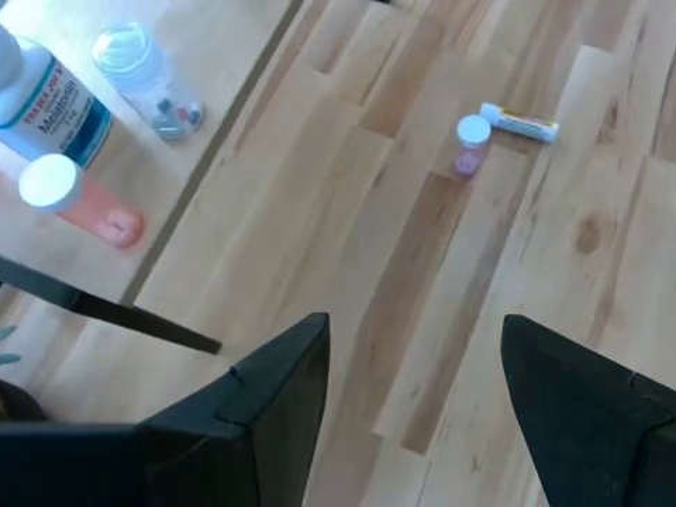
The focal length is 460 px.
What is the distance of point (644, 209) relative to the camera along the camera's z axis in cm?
37.8

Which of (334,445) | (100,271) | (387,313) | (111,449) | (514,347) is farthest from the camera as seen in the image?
(387,313)

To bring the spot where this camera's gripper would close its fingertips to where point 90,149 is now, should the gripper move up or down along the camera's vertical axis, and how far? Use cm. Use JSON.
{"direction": "up", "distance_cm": 8.1}

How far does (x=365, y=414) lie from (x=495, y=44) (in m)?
0.382

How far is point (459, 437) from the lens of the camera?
34.5 cm

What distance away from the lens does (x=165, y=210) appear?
0.274 metres

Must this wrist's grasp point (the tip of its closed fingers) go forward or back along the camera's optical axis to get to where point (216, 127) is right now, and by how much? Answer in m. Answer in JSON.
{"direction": "forward", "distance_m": 0.180}

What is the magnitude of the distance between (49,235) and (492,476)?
33.9cm

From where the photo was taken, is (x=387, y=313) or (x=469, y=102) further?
(x=469, y=102)

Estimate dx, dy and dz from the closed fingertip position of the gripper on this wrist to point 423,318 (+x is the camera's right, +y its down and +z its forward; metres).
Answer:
(0.051, 0.035, 0.270)

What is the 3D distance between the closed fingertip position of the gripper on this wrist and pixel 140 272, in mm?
207

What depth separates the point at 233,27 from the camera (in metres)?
0.310

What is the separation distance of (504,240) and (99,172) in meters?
0.308

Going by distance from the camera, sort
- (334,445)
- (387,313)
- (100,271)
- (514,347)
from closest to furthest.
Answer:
(514,347)
(100,271)
(334,445)
(387,313)

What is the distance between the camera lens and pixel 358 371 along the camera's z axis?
372mm

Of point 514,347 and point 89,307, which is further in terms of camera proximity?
point 89,307

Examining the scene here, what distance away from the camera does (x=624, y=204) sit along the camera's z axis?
0.382 m

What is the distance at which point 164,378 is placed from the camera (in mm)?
394

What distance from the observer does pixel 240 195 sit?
0.440 metres

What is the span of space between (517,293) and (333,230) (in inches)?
6.70

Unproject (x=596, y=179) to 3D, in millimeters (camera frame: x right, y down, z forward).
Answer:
(235, -67, 393)

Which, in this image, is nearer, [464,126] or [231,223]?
[464,126]

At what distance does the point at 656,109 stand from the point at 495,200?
0.611 ft

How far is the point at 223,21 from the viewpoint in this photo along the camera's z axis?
31.3 centimetres

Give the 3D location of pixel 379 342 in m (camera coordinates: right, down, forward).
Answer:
(0.035, 0.074, 0.377)

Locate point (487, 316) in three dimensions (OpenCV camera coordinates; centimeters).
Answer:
(12.6, 5.2, 37.1)

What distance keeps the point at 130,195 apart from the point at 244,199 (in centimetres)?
16.2
